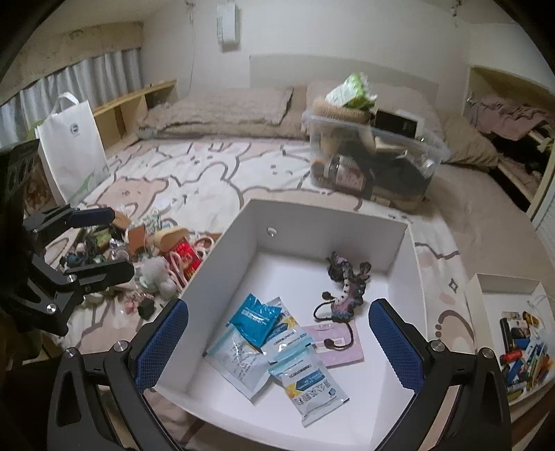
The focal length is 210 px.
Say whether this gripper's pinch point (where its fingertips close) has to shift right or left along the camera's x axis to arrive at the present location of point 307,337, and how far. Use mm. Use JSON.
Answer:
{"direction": "right", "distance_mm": 36}

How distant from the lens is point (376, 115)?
38.7cm

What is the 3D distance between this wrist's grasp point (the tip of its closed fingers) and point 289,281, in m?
0.234

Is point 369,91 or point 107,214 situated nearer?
point 107,214

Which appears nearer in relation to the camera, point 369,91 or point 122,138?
point 369,91

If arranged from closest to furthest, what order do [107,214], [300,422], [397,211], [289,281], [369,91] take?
[107,214], [300,422], [289,281], [369,91], [397,211]

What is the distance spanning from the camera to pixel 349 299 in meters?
0.311

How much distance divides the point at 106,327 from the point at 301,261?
0.399 meters

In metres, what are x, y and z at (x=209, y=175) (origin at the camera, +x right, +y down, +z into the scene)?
(-0.224, -0.202, 0.640)

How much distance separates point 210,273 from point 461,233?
0.602 meters

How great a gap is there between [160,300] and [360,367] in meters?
0.341

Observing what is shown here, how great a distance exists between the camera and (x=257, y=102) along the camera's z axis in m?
0.883

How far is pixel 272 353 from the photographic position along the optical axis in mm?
251

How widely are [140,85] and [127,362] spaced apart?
6.095 ft

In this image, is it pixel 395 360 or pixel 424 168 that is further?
pixel 424 168

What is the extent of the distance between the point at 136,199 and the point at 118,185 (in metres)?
0.176

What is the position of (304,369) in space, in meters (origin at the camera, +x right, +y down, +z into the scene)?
(0.030, 0.162, 0.230)

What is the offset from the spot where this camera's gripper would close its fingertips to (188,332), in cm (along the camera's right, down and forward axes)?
(-11.2, 7.8, 9.8)

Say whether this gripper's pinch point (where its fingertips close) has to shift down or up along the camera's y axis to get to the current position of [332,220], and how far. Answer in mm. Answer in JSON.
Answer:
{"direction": "up", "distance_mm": 66}

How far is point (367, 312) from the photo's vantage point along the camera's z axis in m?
0.304

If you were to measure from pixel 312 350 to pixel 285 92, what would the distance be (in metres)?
1.174

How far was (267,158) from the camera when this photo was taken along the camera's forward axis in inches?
27.67

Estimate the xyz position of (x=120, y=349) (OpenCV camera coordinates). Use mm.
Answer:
(-62, 43, 58)

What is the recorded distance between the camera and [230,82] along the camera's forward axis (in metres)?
1.075

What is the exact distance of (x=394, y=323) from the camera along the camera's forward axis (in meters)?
0.082

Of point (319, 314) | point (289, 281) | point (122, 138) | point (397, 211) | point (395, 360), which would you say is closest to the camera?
point (395, 360)

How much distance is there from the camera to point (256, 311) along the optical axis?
30.3 cm
